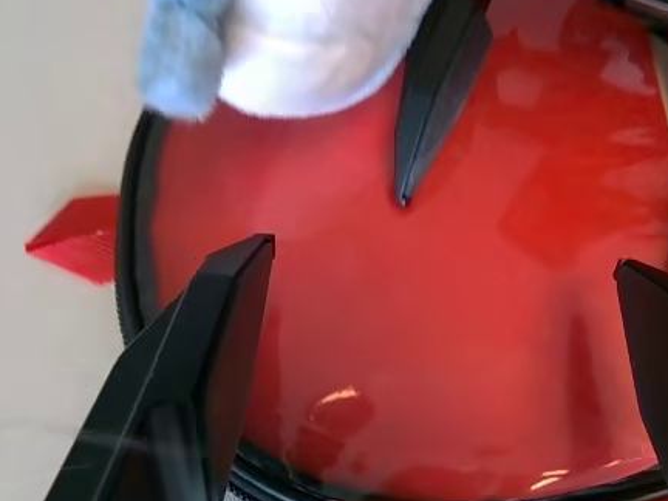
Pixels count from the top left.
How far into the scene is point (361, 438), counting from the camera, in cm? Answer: 15 cm
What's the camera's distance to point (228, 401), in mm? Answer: 96 mm
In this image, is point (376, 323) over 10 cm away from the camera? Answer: yep
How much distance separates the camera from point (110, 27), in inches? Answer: 9 in
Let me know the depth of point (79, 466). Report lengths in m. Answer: 0.07 m
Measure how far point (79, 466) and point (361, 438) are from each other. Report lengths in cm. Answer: 9 cm
